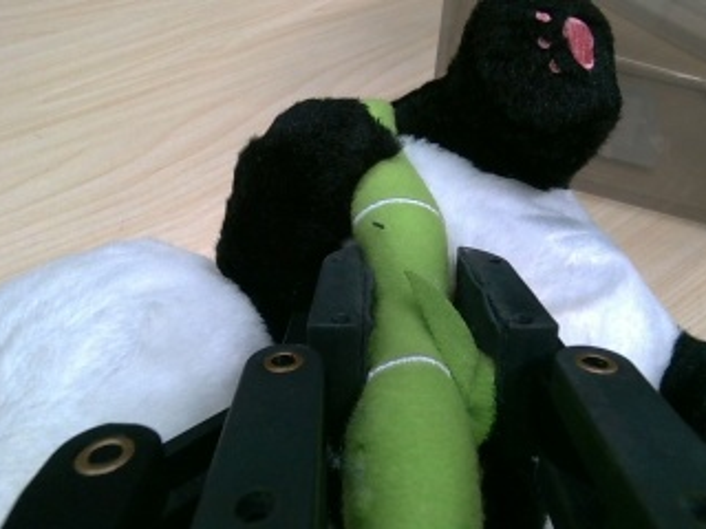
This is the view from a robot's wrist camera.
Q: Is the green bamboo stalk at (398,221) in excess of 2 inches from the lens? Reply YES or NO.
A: YES.
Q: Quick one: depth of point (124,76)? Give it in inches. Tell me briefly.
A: I'd estimate 11.3 inches.
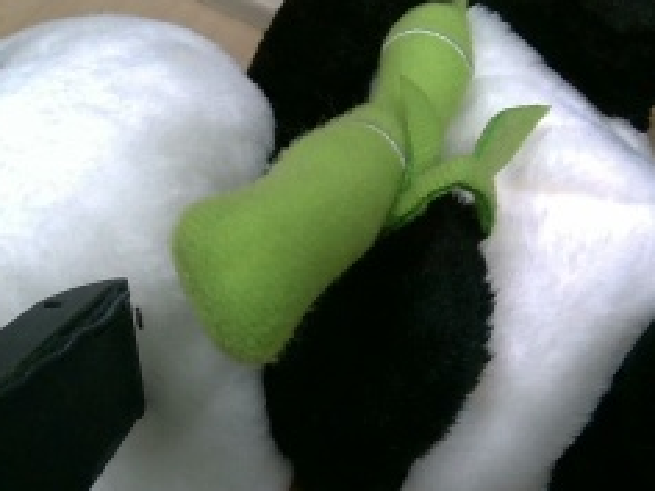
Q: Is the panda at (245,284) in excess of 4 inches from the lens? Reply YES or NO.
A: NO.
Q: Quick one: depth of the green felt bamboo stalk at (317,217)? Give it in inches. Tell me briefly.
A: I'd estimate 3.1 inches.
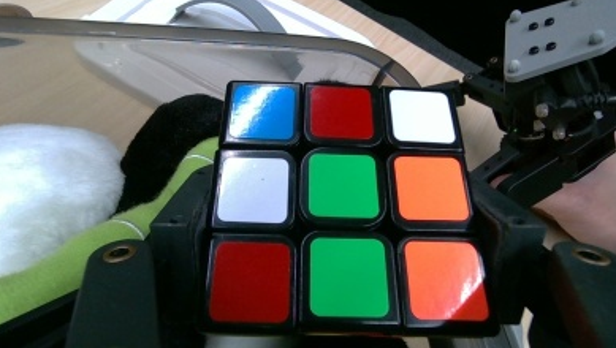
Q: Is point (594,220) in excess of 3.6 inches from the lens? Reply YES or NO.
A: YES.
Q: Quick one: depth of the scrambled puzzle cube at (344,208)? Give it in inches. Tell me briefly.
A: I'd estimate 3.2 inches.
